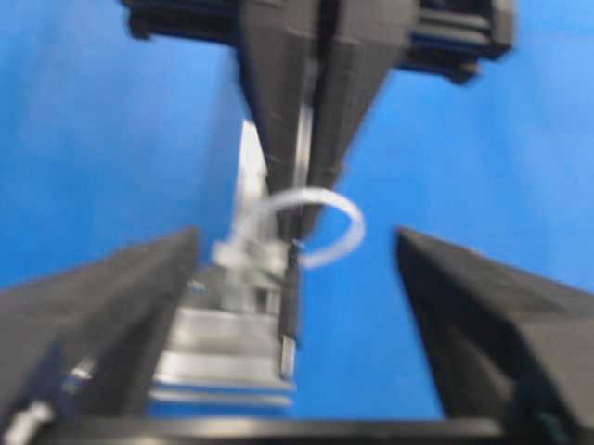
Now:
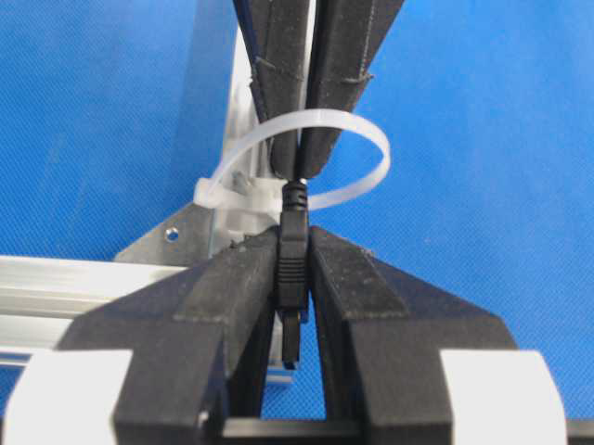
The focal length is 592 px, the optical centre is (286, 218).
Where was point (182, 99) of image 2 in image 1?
[202, 189]
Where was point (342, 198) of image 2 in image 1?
[330, 259]
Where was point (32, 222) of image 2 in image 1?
hidden
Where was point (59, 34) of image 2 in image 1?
[104, 138]
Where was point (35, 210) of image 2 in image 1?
hidden
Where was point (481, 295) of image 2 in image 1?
hidden
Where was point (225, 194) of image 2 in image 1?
[241, 256]
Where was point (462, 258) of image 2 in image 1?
hidden
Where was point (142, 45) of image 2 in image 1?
[170, 147]
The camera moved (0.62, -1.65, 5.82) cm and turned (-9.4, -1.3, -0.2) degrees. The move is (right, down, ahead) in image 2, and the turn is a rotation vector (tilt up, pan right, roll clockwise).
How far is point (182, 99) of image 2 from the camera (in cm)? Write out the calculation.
Same point in image 1: (202, 189)
Lens distortion: small
Corrected for the turn = (202, 189) rotated by (9.4, 1.3, 0.2) degrees = (214, 90)
Shift in x = 214 - 182 = 32 px
Pixels from centre = 214 - 286 = -72 px
Depth = (focal length * move right - pixels from centre * move ahead) / shift = (592 * 0.62 - (-72) * 5.82) / 32 = (367.04 - (-419.04)) / 32 = 786.08 / 32 = 24.6 cm
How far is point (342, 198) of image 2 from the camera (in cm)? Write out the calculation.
Same point in image 1: (330, 259)
Lens distortion: small
Corrected for the turn = (330, 259) rotated by (9.4, 1.3, 0.2) degrees = (344, 162)
Shift in y = 162 - 198 = -36 px
Pixels from centre = 162 - 218 = -56 px
Depth = (focal length * move down - pixels from centre * move ahead) / shift = (592 * (-1.65) - (-56) * 5.82) / (-36) = (-976.8 - (-325.92)) / (-36) = -650.88 / (-36) = 18.1 cm
